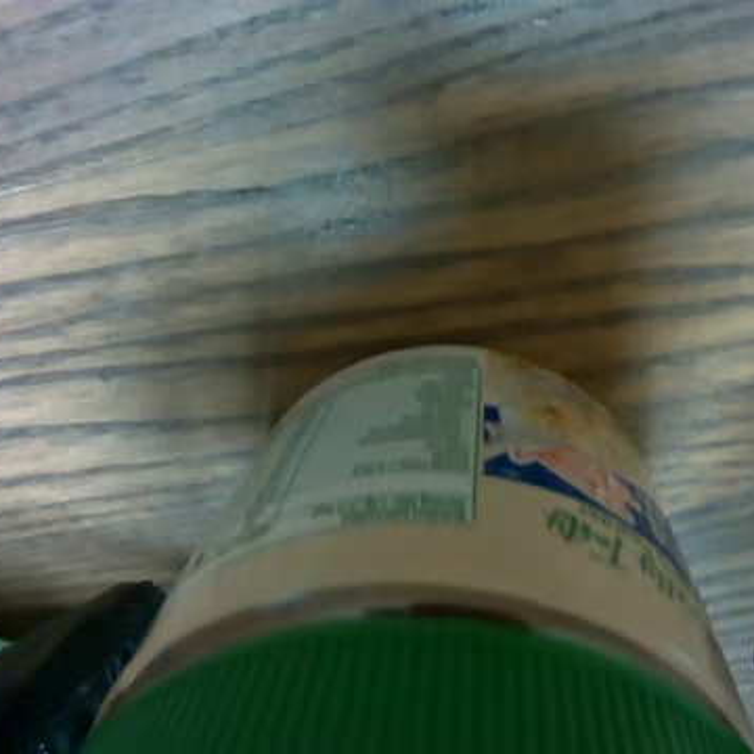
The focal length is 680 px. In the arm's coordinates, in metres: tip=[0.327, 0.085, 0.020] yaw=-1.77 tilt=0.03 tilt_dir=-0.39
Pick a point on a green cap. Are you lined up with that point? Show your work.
Green cap: pixel (371, 683)
Spot straight below the gripper: (464, 513)
Error right in the image ~ -0.008 m
Error up in the image ~ 0.028 m (measured in the arm's xy plane; from this camera angle, the point appears below the landing spot)
Image right, in the arm's axes = (cos(yaw), sin(yaw)) = (cos(-1.77), sin(-1.77)) = (-0.198, -0.980)
Image up, in the arm's axes = (-sin(yaw), cos(yaw)) = (0.980, -0.198)
Move = error right * image right + error up * image up = -0.008 * (-0.198, -0.980) + 0.028 * (0.980, -0.198) = (0.029, 0.002) m
New position = tip + move = (0.327, 0.085) + (0.029, 0.002) = (0.356, 0.087) m
Distance to move = sqrt(0.029**2 + 0.002**2) = 0.029 m
Lined up (within 0.02 m)? 0.029 >= 0.02, so no
